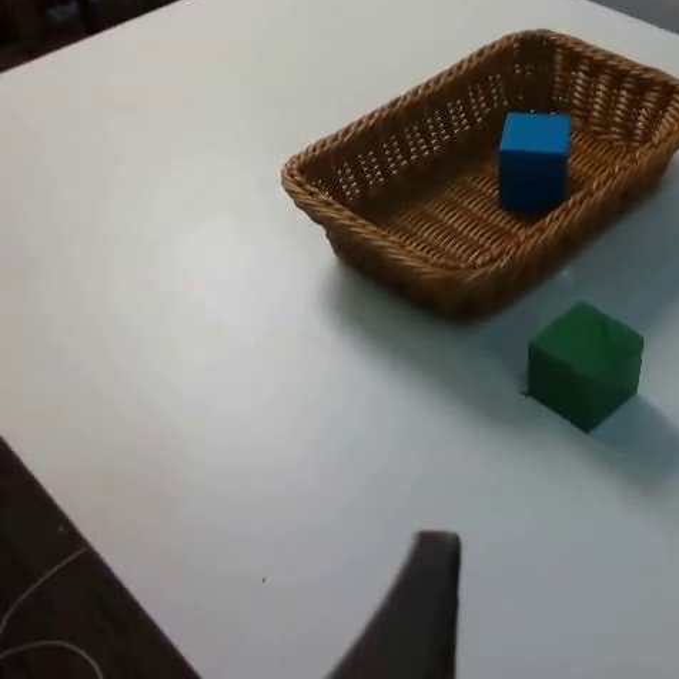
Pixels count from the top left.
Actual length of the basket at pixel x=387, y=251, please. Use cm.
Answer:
That's around 29.5cm.
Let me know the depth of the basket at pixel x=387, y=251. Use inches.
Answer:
21.7in, roughly.
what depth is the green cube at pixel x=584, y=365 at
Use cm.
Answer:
That's 50.0cm.
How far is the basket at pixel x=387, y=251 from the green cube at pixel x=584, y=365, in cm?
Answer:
About 14.7cm apart.
